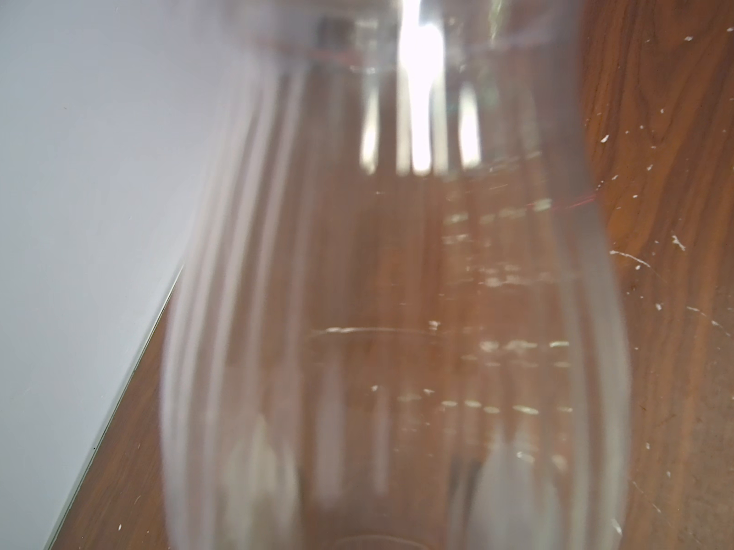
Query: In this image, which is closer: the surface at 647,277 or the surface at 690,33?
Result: the surface at 647,277
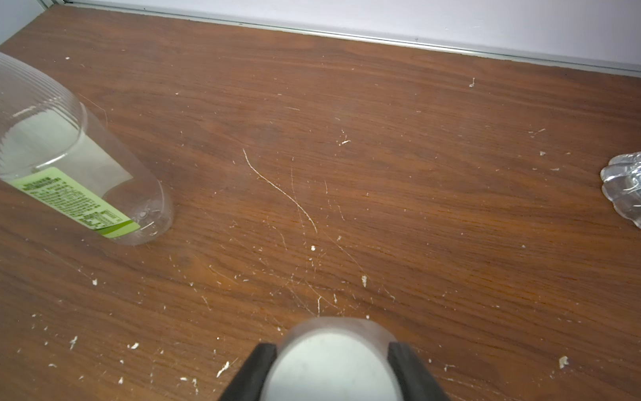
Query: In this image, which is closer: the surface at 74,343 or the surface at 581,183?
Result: the surface at 74,343
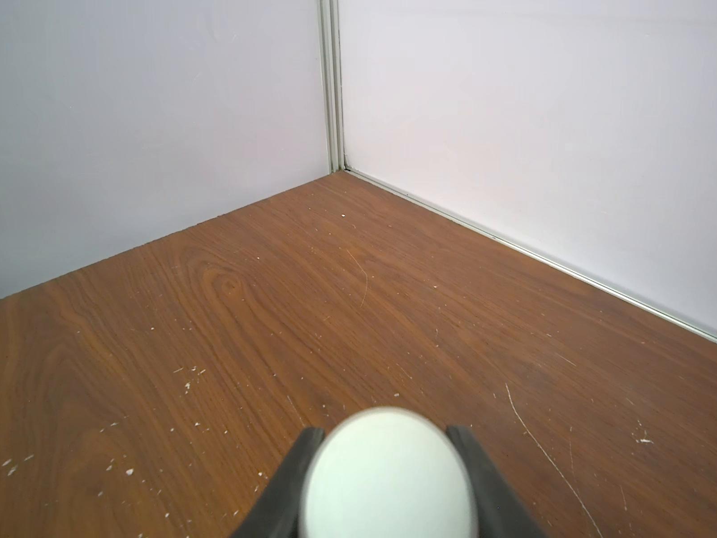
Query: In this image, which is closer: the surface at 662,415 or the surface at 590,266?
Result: the surface at 662,415
